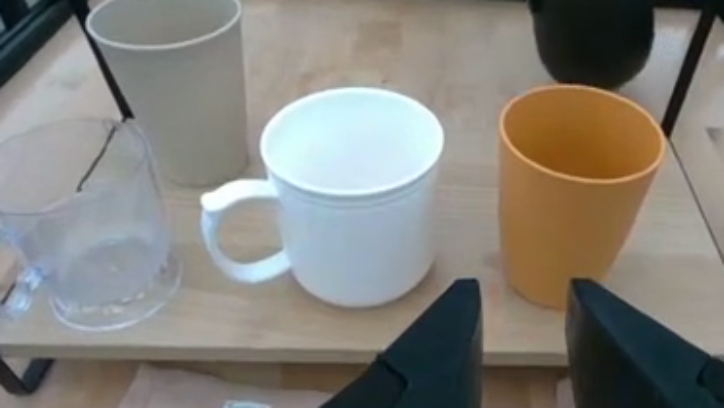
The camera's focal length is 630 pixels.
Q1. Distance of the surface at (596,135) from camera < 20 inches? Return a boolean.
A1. True

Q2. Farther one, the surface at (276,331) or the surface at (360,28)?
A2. The surface at (360,28)

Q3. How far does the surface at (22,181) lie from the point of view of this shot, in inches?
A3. 12.8 inches

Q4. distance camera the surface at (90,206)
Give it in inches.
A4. 11.8 inches

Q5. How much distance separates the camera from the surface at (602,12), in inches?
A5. 18.9 inches

